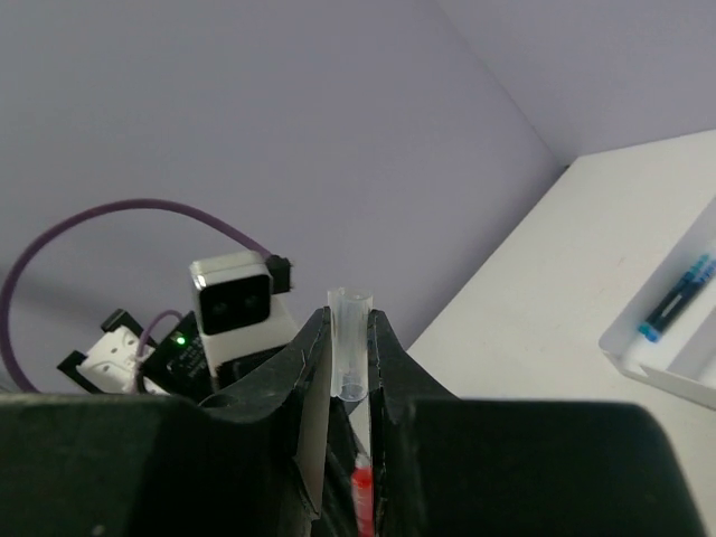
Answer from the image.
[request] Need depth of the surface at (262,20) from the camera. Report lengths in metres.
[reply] Looks like 0.74 metres.
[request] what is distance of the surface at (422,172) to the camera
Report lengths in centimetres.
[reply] It's 86 centimetres away.
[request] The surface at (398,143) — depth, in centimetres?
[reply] Estimated at 84 centimetres.
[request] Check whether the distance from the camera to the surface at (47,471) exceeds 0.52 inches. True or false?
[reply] True.
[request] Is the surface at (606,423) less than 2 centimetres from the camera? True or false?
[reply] False.
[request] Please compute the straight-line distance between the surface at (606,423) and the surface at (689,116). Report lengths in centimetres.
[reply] That's roughly 80 centimetres.
